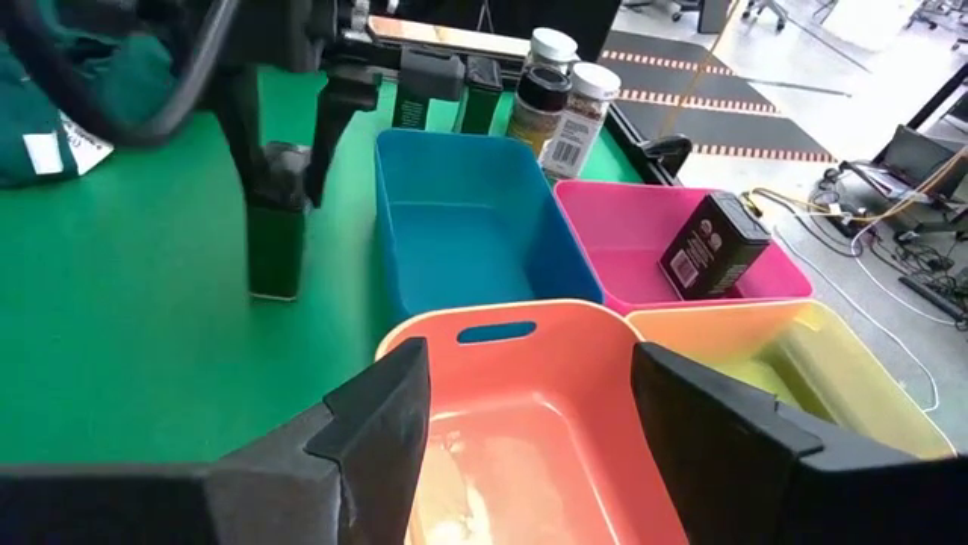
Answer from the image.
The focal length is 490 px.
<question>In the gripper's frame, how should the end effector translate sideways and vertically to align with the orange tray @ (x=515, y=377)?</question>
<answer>right: 0.3 centimetres, down: 11.0 centimetres</answer>
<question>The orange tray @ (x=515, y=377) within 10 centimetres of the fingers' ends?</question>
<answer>no</answer>
